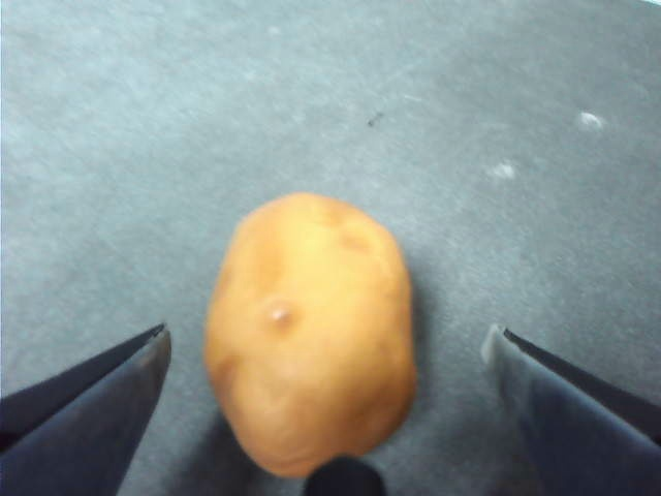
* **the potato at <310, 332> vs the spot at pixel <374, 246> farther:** the spot at pixel <374, 246>
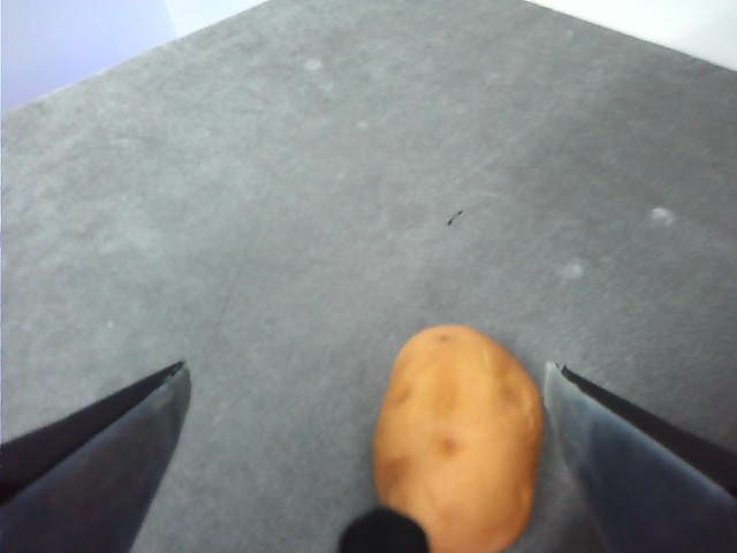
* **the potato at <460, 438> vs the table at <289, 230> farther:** the table
